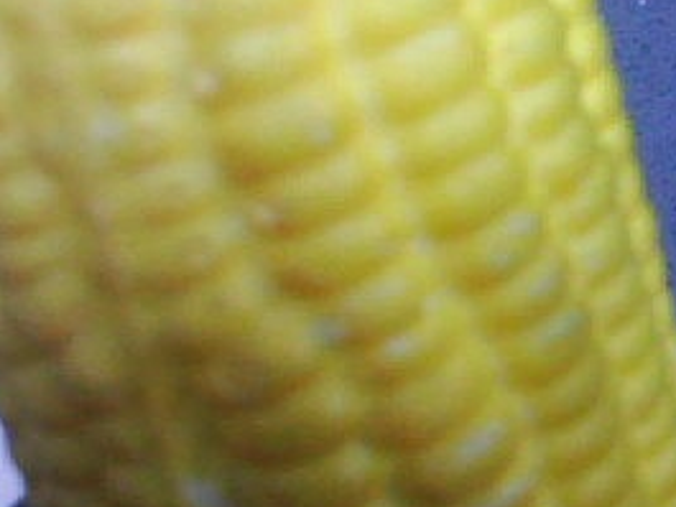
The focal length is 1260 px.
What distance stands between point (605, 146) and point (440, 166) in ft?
0.051

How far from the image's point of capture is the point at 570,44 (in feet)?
0.264

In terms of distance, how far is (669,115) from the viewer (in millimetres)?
468

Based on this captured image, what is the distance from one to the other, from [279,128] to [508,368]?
22 mm

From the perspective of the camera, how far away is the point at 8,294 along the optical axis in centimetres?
7.9

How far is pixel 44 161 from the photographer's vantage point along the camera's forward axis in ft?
0.241

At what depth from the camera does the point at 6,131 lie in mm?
73

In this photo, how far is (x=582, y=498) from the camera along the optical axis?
3.31 inches

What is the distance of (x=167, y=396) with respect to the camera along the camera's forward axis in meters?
0.078

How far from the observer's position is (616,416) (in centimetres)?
8.5

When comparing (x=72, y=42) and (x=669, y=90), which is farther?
(x=669, y=90)

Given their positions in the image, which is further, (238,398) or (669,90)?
(669,90)

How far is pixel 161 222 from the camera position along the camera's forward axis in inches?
2.88

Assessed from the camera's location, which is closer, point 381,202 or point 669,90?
point 381,202

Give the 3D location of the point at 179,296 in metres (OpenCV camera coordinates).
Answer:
(-0.009, 0.003, 0.075)

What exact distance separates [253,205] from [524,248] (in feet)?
0.057

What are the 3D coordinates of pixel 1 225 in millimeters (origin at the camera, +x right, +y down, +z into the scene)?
(-20, -2, 76)

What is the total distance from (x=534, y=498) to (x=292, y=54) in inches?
1.30

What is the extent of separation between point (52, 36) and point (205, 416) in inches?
0.96

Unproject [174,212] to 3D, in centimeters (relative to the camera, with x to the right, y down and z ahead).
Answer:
(-0.9, -0.2, 7.3)
